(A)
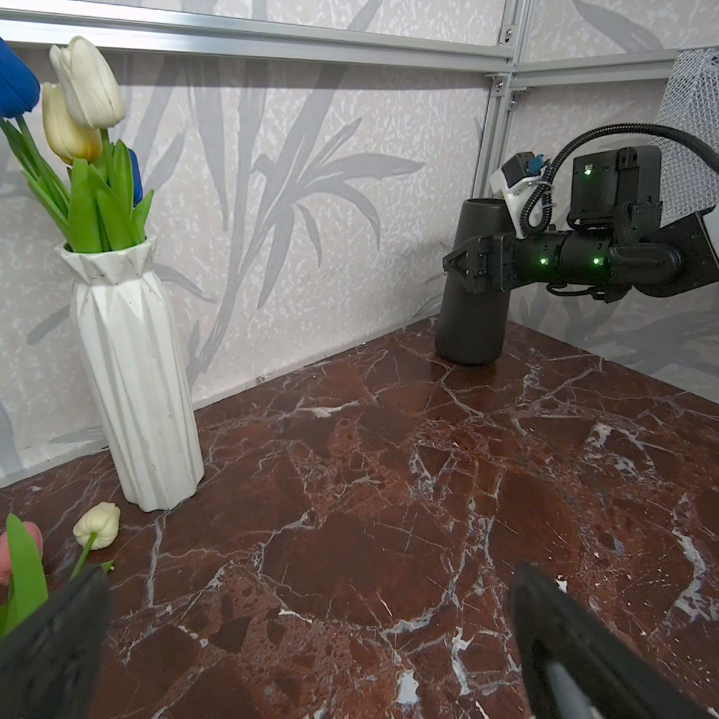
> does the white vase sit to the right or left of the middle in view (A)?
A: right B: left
B
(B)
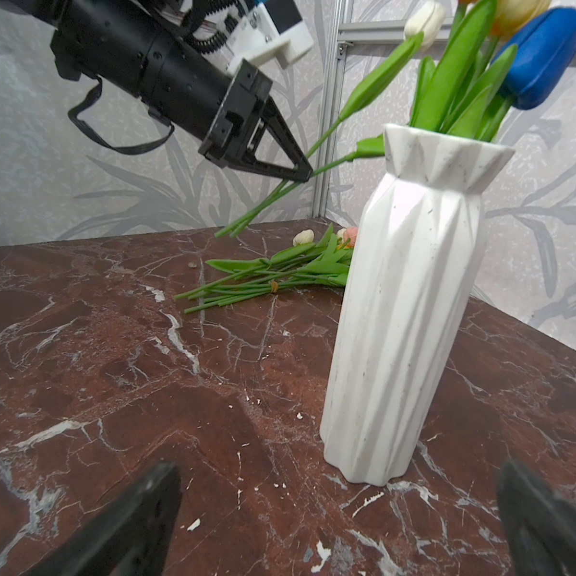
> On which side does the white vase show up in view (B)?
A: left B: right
B
